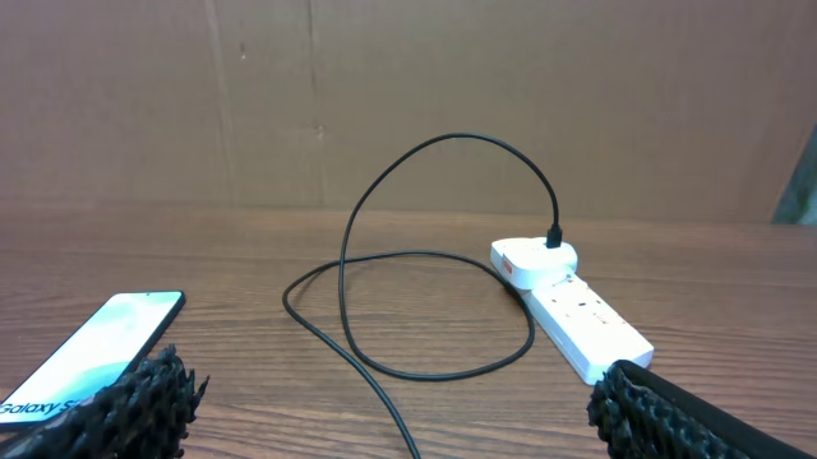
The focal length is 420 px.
the phone L/R: left
